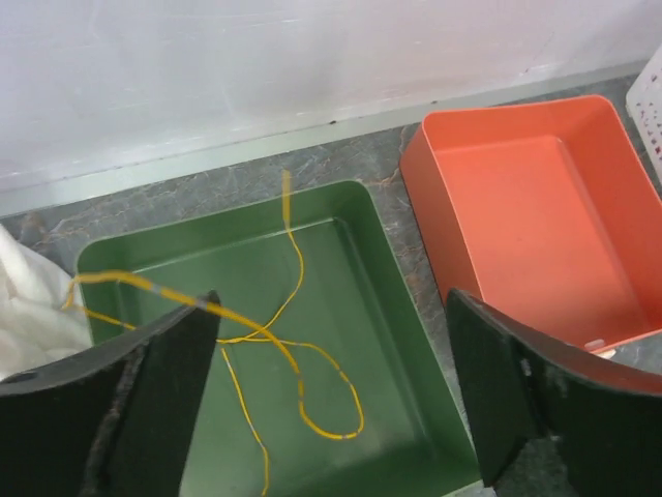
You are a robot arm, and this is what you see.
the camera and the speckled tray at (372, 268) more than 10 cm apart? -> Not visible
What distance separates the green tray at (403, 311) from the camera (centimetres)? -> 26.9 cm
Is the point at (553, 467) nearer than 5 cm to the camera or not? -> No
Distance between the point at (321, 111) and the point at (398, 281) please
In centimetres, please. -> 17.6 cm
